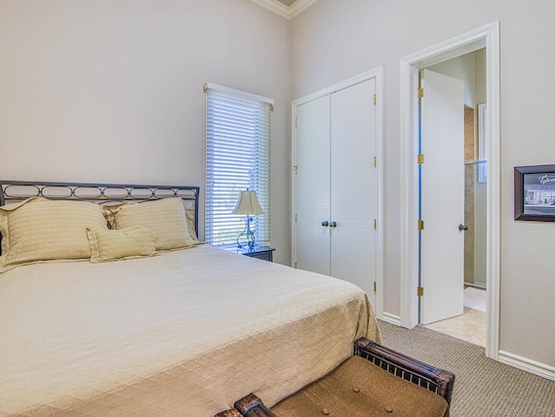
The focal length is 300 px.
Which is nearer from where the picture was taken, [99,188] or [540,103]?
[540,103]

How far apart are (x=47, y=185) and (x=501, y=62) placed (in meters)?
3.49

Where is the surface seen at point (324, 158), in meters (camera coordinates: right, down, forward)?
(0.54, -0.58, 3.48)

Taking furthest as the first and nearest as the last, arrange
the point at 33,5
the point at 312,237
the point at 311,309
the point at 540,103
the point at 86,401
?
1. the point at 312,237
2. the point at 33,5
3. the point at 540,103
4. the point at 311,309
5. the point at 86,401

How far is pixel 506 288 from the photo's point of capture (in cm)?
209

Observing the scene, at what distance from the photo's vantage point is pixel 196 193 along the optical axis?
3.17 metres

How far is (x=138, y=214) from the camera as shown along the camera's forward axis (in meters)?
2.46

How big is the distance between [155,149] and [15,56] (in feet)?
3.83

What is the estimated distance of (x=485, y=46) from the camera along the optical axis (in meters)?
2.24

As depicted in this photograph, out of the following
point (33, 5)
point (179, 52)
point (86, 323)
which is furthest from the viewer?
point (179, 52)

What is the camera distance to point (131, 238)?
2195mm

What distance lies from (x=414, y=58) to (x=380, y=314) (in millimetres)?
2390

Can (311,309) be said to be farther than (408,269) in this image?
No

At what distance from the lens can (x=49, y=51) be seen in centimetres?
243

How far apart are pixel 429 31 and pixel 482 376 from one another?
2.66 metres

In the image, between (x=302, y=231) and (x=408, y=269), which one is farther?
(x=302, y=231)

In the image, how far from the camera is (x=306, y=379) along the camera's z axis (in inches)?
47.3

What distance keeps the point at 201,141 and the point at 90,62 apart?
113 centimetres

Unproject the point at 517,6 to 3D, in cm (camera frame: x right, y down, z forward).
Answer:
(163, -137, 200)

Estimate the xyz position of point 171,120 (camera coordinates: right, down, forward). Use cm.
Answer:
(-106, -87, 303)

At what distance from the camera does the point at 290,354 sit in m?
1.14

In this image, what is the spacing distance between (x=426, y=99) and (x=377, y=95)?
0.45 m

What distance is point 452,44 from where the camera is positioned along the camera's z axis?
2.36m
